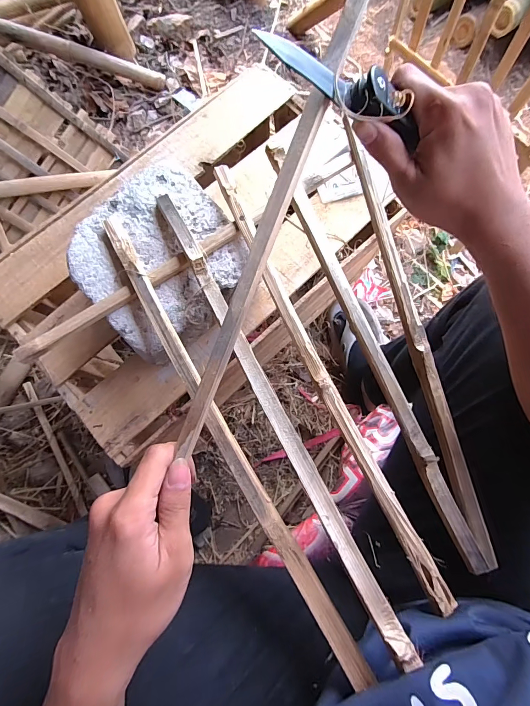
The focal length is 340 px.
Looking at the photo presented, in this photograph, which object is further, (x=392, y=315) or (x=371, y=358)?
(x=392, y=315)

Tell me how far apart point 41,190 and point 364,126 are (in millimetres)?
783

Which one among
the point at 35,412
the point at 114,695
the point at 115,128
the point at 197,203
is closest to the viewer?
the point at 114,695

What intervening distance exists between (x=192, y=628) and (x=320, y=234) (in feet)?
1.414

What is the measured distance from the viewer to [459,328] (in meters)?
0.391

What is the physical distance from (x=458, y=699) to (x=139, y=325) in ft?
1.353

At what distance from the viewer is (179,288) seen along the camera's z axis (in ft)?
1.318

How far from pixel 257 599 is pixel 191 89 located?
3.988ft

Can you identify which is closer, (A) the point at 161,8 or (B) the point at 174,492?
(B) the point at 174,492

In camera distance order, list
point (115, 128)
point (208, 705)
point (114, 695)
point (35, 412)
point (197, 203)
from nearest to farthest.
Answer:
point (114, 695) → point (208, 705) → point (197, 203) → point (35, 412) → point (115, 128)

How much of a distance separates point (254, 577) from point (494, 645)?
0.243 m

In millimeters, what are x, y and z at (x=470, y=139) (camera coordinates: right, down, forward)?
(138, -144, 220)

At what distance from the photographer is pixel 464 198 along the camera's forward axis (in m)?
0.240

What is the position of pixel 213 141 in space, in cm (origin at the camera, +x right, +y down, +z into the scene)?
(-8.3, -34.5, 53.3)

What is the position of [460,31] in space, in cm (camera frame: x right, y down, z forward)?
(60.3, -99.6, 98.8)

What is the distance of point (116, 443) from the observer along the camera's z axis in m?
0.460

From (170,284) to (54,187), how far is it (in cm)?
57.0

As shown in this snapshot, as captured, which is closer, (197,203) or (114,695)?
(114,695)

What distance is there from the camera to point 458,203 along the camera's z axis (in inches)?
9.54

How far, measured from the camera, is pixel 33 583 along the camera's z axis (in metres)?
0.312

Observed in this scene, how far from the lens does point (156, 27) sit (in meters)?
0.981

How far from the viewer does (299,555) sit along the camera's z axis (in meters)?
0.319

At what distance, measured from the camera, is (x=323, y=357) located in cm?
83.3
